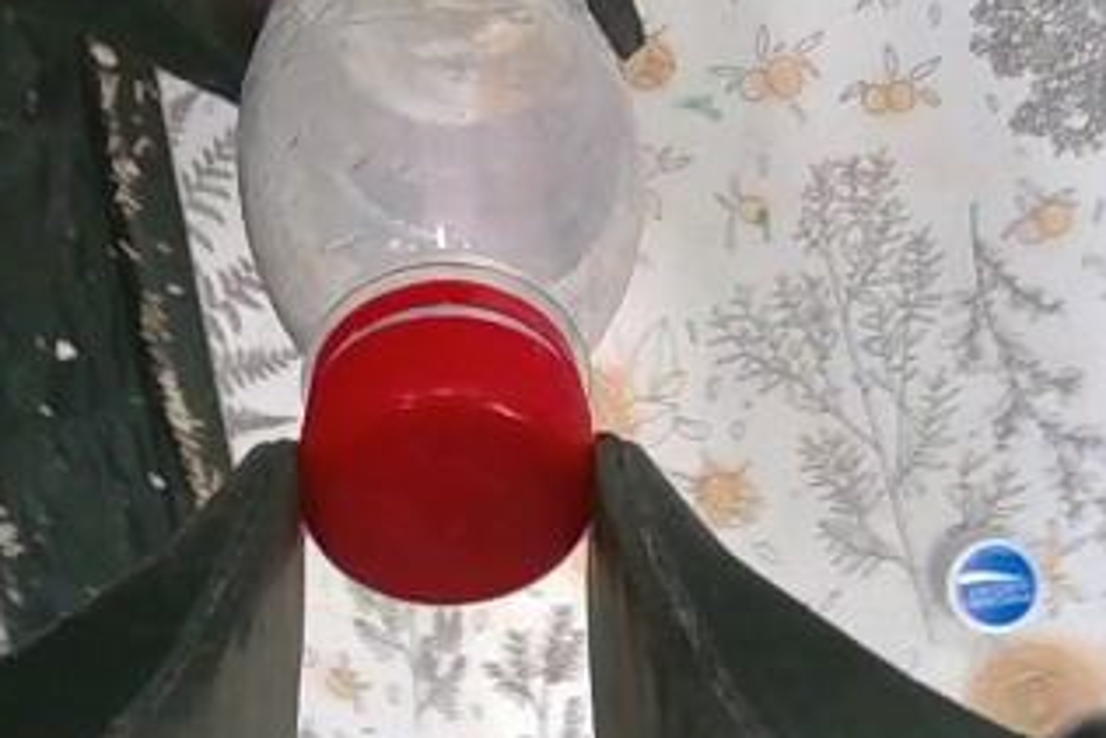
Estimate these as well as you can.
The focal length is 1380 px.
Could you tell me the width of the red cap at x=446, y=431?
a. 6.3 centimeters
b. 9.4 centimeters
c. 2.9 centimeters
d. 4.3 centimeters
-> c
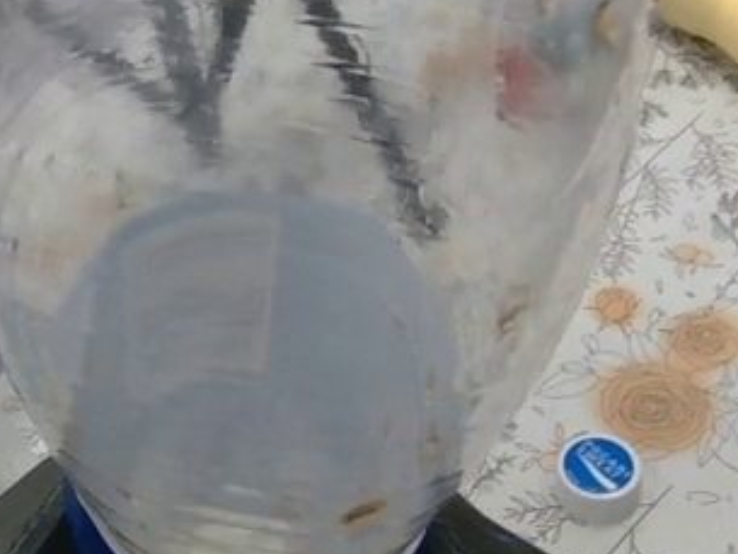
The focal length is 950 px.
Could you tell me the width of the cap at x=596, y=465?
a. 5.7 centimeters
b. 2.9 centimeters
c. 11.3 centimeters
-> b
